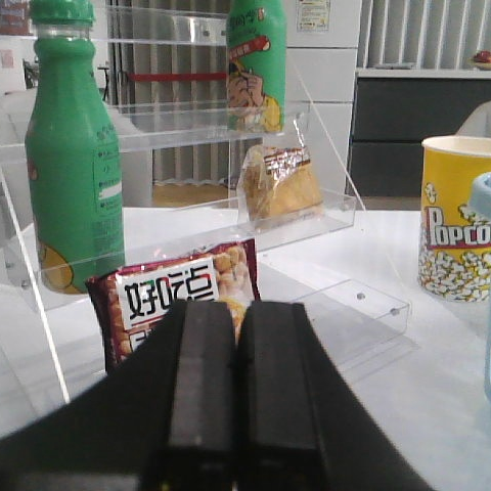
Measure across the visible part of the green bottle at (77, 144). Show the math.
True size ≈ 6.3 cm
Edges: (25, 150), (117, 140)
Apparent size = √((117 - 25)² + (150 - 140)²) = 93 px
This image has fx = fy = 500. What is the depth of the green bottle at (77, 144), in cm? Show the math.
Distance = focal length · true size / apparent size = 500 · 6.3 / 93 = 33.9 cm
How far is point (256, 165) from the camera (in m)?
0.507
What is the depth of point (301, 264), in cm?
70.1
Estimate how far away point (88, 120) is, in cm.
35.2
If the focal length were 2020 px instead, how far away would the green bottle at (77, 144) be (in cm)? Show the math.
Distance = focal length · true size / apparent size = 2020 · 6.3 / 93 = 136.8 cm
